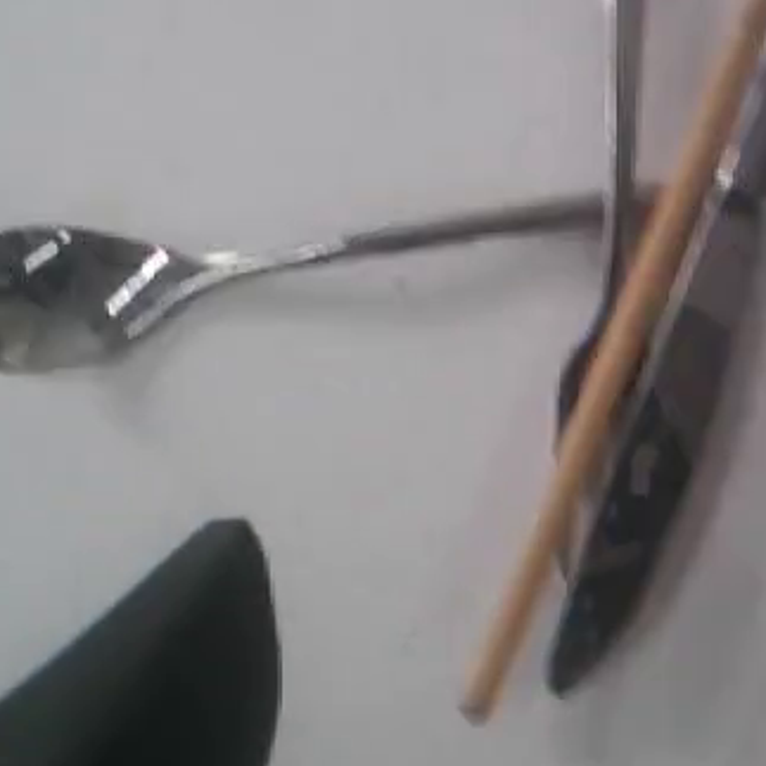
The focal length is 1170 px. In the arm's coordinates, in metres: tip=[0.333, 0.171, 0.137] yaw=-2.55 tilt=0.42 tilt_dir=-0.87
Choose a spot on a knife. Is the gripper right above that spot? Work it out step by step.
Knife: pixel (641, 475)
Going straight down, the gripper lands at: (550, 535)
Offset right in the picture ≈ 0.020 m
Offset up in the picture ≈ 0.013 m
Picture right, in the arm's axes = (cos(yaw), sin(yaw)) = (cos(-2.55), sin(-2.55)) = (-0.830, -0.558)
Picture up, in the arm's axes = (-sin(yaw), cos(yaw)) = (0.558, -0.830)
Move = offset right * picture right + offset up * picture up = 0.020 * (-0.830, -0.558) + 0.013 * (0.558, -0.830) = (-0.009, -0.022) m
New position = tip + move = (0.333, 0.171) + (-0.009, -0.022) = (0.324, 0.149) m
Distance to move = sqrt((-0.009)^2 + (-0.022)^2) = 0.024 m
Lined up (within 0.02 m)? 0.024 >= 0.02, so no
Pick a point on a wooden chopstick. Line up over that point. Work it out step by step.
Wooden chopstick: pixel (648, 281)
Going straight down, the gripper lands at: (550, 535)
Offset right in the picture ≈ 0.020 m
Offset up in the picture ≈ 0.055 m
Picture right, in the arm's axes = (cos(yaw), sin(yaw)) = (cos(-2.55), sin(-2.55)) = (-0.830, -0.558)
Picture up, in the arm's axes = (-sin(yaw), cos(yaw)) = (0.558, -0.830)
Move = offset right * picture right + offset up * picture up = 0.020 * (-0.830, -0.558) + 0.055 * (0.558, -0.830) = (0.014, -0.057) m
New position = tip + move = (0.333, 0.171) + (0.014, -0.057) = (0.347, 0.114) m
Distance to move = sqrt(0.014^2 + (-0.057)^2) = 0.059 m
Already lined up (within 0.02 m)? 0.059 >= 0.02, so no
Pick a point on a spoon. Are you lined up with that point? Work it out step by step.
Spoon: pixel (55, 290)
Going straight down, the gripper lands at: (550, 535)
Offset right in the picture ≈ -0.112 m
Offset up in the picture ≈ 0.051 m
Picture right, in the arm's axes = (cos(yaw), sin(yaw)) = (cos(-2.55), sin(-2.55)) = (-0.830, -0.558)
Picture up, in the arm's axes = (-sin(yaw), cos(yaw)) = (0.558, -0.830)
Move = offset right * picture right + offset up * picture up = -0.112 * (-0.830, -0.558) + 0.051 * (0.558, -0.830) = (0.121, 0.020) m
New position = tip + move = (0.333, 0.171) + (0.121, 0.020) = (0.454, 0.191) m
Distance to move = sqrt(0.121^2 + 0.020^2) = 0.123 m
Lined up (within 0.02 m)? 0.123 >= 0.02, so no
